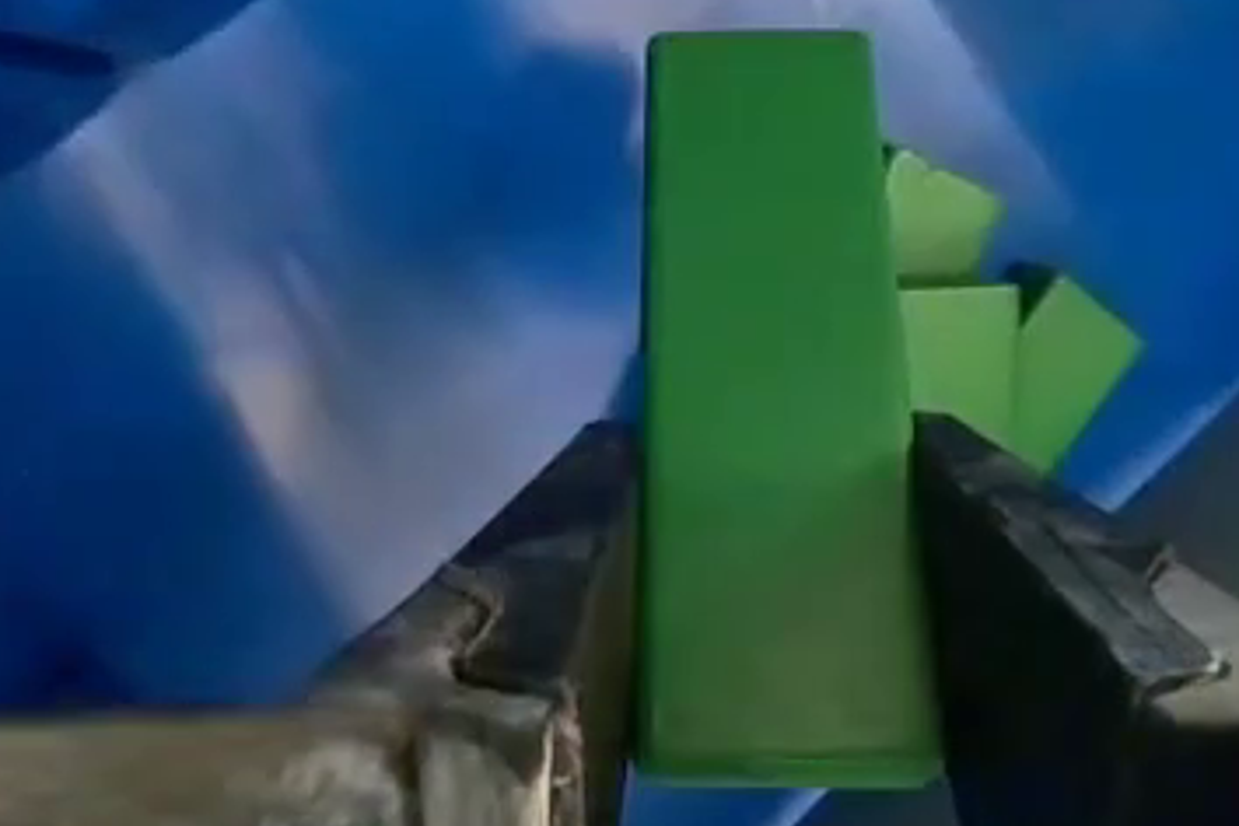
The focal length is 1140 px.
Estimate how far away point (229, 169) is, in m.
0.190
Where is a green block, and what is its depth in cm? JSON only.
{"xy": [785, 638], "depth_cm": 8.8}
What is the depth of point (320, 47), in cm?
19.1
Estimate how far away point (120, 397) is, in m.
0.191
